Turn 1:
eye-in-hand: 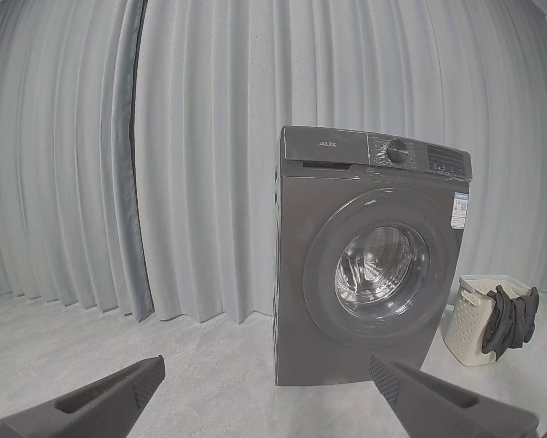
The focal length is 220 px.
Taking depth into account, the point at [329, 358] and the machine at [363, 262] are thirty-four centimetres apart.
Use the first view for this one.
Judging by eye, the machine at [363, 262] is sixty-eight centimetres from the camera.
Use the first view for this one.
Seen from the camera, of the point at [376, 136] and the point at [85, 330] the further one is the point at [85, 330].
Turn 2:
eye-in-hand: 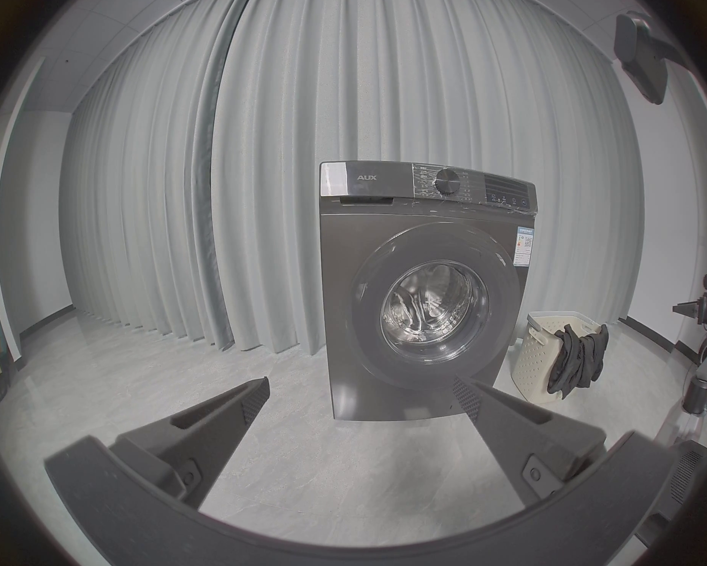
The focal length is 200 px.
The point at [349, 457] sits fifty-two centimetres from the camera.
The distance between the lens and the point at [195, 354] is ninety-seven centimetres.
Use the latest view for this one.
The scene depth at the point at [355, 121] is seventy-seven centimetres.
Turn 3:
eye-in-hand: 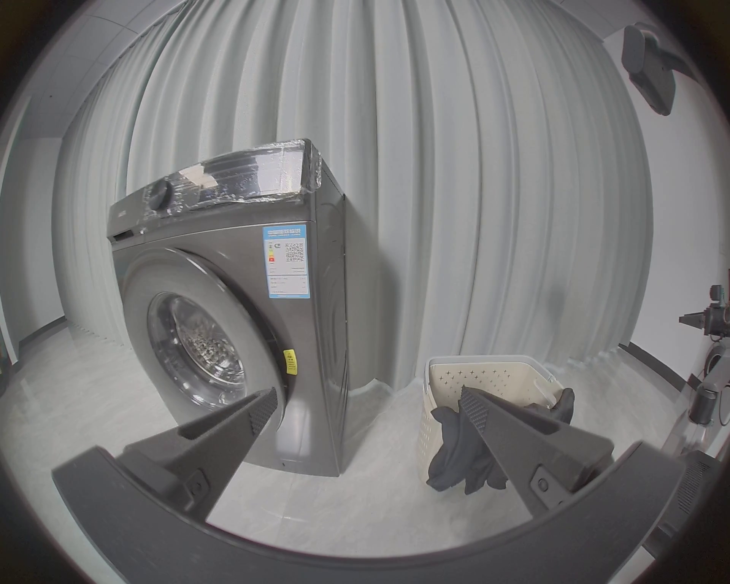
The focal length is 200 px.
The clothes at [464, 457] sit twenty-eight centimetres from the camera.
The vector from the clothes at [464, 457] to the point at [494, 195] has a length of eighty-four centimetres.
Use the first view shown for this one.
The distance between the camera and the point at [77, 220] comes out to ninety-five centimetres.
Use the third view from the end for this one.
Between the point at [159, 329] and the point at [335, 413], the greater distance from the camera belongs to the point at [159, 329].
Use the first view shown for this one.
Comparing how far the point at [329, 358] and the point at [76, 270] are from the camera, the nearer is the point at [329, 358].
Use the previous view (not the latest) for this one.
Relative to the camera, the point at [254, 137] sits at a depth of seventy-two centimetres.
